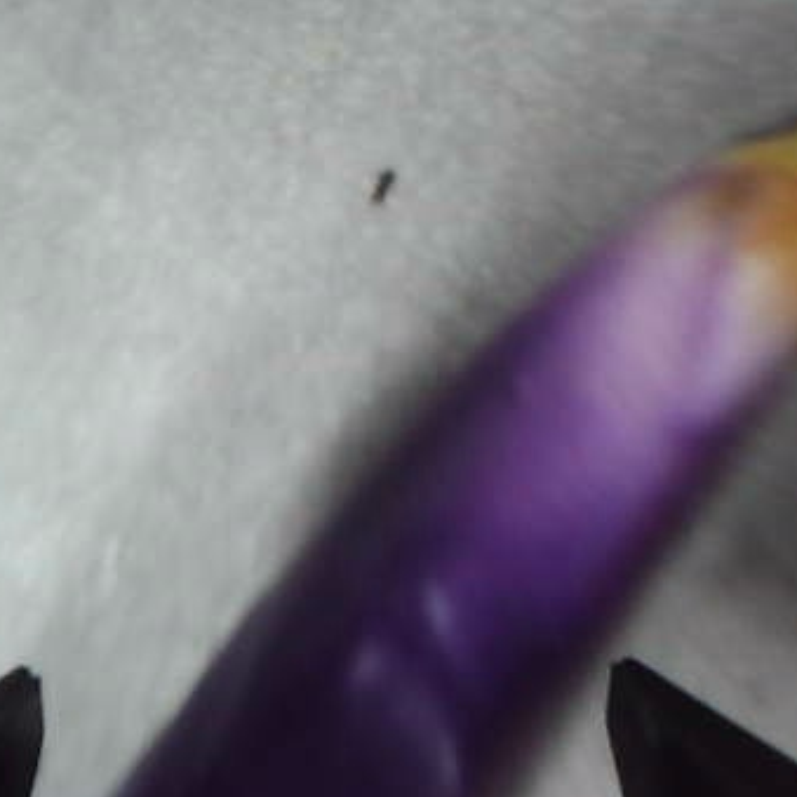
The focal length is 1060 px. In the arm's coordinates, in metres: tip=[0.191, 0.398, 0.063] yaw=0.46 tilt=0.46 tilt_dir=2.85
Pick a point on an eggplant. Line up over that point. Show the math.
Eggplant: pixel (494, 588)
Going straight down, the gripper lands at: (346, 686)
Offset right in the picture ≈ 0.017 m
Offset up in the picture ≈ 0.011 m
Picture right, in the arm's axes = (cos(yaw), sin(yaw)) = (cos(0.46), sin(0.46)) = (0.896, 0.444)
Picture up, in the arm's axes = (-sin(yaw), cos(yaw)) = (-0.444, 0.896)
Move = offset right * picture right + offset up * picture up = 0.017 * (0.896, 0.444) + 0.011 * (-0.444, 0.896) = (0.010, 0.017) m
Target = tip + move = (0.191, 0.398) + (0.010, 0.017) = (0.201, 0.415) m
Distance to move = sqrt(0.010^2 + 0.017^2) = 0.01972 m
Already lined up (within 0.02 m)? 0.01972 < 0.02, so yes
